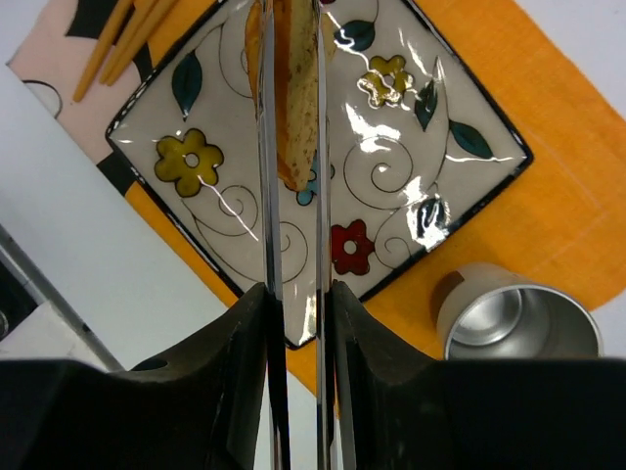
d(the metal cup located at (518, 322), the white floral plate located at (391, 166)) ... 14.0 cm
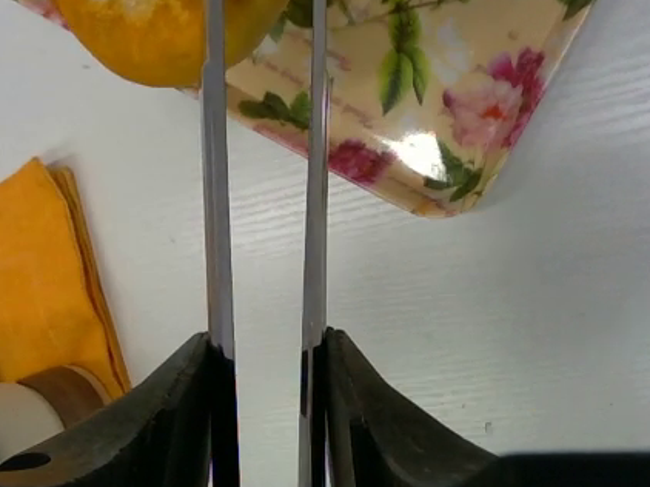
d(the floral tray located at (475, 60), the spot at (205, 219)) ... 13.8 cm
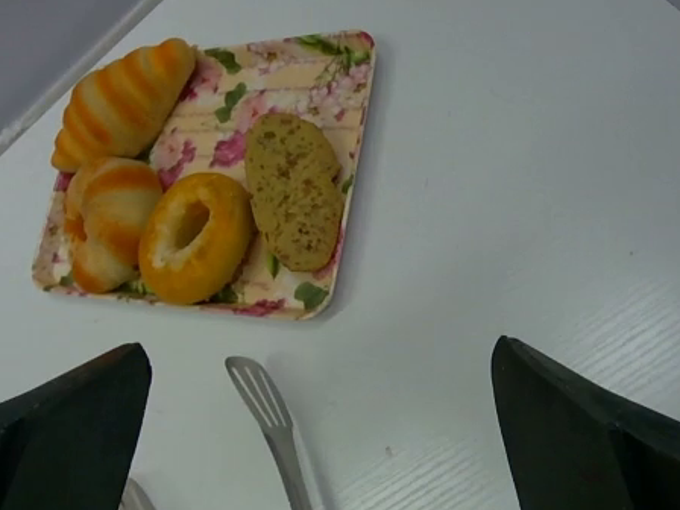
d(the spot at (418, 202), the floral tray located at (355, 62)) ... 12.1 cm
